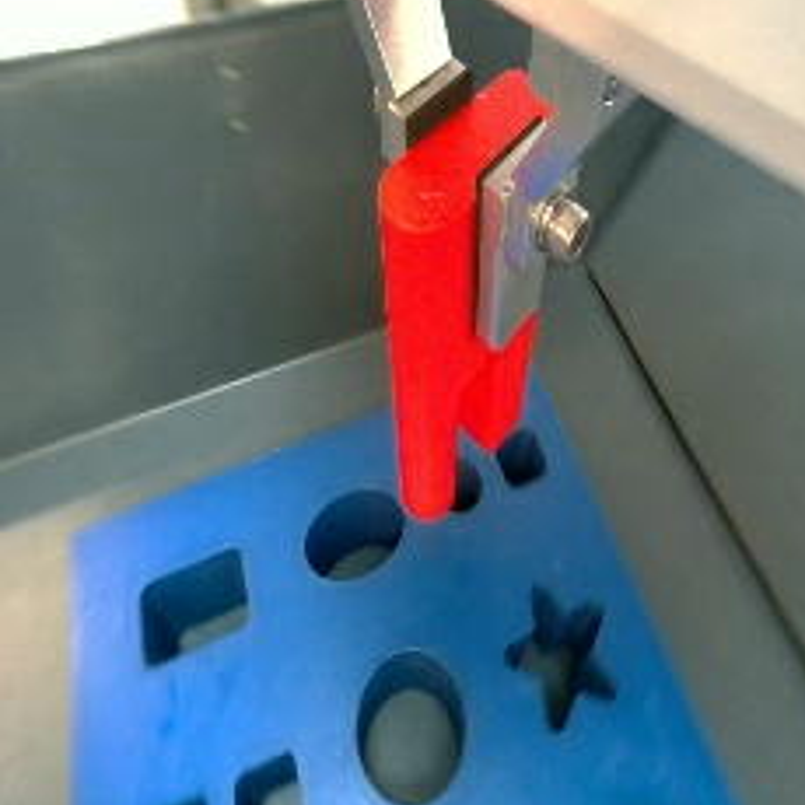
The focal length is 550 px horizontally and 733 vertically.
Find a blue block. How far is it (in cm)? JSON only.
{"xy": [173, 740], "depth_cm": 20.8}
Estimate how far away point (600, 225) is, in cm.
39.0
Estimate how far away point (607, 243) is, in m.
0.39
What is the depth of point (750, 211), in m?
0.32
